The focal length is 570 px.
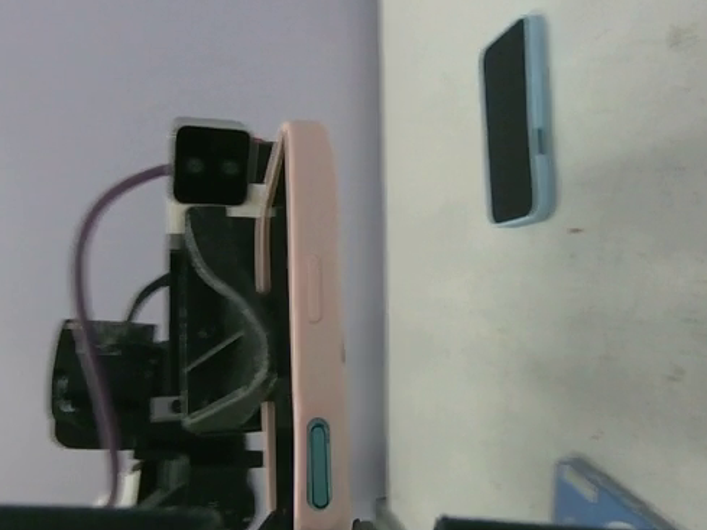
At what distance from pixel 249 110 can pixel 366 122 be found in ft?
0.476

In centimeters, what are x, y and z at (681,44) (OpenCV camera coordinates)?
(16.0, -10.8, 28.0)

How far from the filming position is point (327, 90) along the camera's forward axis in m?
0.697

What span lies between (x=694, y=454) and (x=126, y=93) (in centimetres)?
62.8

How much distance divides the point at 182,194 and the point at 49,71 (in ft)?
1.711

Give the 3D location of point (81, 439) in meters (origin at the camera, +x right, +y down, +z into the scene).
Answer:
(-0.182, 0.117, 0.374)

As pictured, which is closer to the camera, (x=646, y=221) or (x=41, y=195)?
(x=646, y=221)

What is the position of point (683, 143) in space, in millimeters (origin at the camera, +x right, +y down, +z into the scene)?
(163, -60, 286)

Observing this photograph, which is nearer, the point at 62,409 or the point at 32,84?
the point at 62,409

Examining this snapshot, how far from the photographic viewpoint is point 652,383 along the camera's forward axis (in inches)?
12.56

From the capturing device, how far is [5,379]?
621mm

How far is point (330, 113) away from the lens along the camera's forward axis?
27.50 inches

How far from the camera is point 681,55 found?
0.281 m

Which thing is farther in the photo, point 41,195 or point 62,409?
point 41,195

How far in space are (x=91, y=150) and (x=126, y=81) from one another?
0.296 ft

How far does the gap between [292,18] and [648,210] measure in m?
0.516

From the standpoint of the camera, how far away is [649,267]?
31.6 centimetres

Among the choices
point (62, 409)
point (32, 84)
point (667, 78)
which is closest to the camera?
point (667, 78)

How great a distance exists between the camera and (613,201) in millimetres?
338

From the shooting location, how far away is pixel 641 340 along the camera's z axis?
325mm

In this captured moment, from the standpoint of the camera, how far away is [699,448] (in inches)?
11.48

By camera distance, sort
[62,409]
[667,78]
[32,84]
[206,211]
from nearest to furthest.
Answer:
[206,211], [667,78], [62,409], [32,84]

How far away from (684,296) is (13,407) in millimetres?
651
